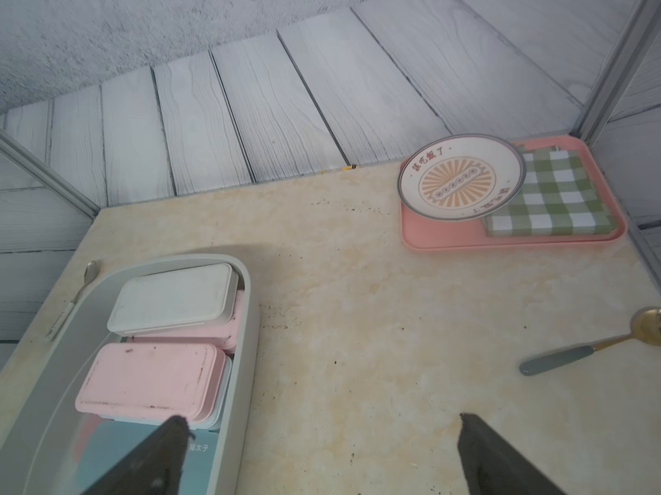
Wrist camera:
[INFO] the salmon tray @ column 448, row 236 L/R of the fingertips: Right
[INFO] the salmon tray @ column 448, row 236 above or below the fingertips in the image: Above
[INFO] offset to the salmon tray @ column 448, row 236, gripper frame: Right 195 mm / down 78 mm / forward 354 mm
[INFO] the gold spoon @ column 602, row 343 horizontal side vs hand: Right
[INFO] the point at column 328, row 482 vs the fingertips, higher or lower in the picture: Lower
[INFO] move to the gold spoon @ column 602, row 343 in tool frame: Right 329 mm / down 140 mm / forward 194 mm
